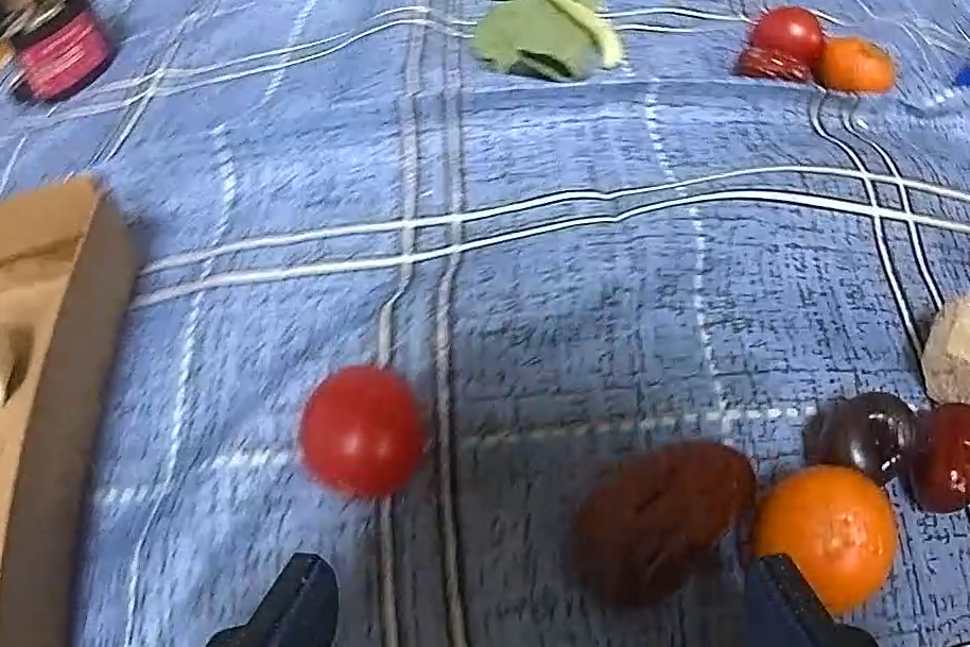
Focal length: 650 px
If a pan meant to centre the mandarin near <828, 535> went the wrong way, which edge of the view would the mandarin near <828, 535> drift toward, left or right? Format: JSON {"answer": "right"}
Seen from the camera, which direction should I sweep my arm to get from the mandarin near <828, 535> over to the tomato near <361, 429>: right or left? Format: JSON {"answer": "left"}
